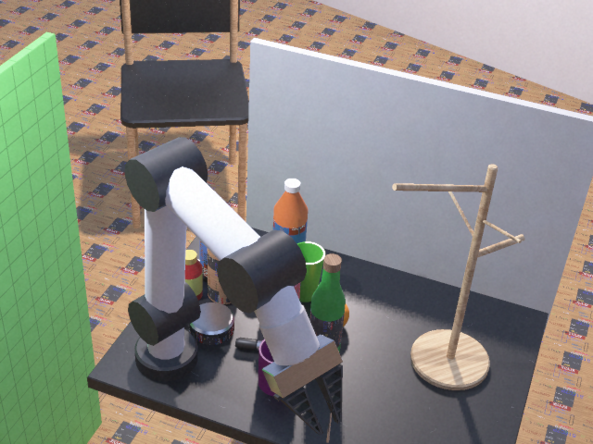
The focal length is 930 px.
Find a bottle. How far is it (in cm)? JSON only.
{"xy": [329, 302], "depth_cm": 158.8}
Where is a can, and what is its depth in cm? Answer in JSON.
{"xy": [213, 324], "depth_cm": 170.0}
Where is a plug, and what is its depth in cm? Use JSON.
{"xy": [247, 344], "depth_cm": 168.7}
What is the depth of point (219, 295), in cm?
177.2
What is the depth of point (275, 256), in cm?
126.0
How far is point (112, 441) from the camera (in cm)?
260.7
